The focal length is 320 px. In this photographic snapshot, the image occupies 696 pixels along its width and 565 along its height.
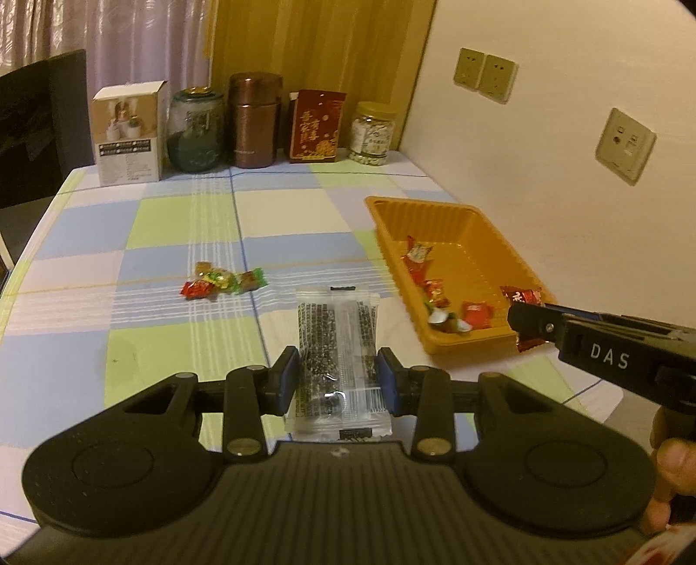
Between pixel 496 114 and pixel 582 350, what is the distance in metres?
0.581

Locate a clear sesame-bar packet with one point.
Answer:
(337,348)

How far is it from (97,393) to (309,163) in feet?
1.967

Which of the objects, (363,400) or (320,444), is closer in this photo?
(320,444)

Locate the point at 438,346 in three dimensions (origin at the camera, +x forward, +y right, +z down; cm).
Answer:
(29.3, 9.4, 6.7)

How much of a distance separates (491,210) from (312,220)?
0.351 metres

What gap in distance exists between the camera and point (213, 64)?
53.5 cm

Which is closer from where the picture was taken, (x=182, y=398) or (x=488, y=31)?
(x=182, y=398)

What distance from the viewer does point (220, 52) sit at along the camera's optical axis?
1.714ft

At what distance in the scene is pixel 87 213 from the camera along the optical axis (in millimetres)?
434

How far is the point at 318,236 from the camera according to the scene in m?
0.490

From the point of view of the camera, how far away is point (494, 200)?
574 mm

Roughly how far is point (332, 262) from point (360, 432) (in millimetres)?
330

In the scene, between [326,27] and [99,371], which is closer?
[99,371]

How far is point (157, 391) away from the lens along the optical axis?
7.9cm

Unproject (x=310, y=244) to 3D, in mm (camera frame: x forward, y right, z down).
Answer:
(471, -41, -45)

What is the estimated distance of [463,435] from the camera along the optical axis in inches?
10.82

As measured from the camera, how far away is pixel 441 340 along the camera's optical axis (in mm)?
287
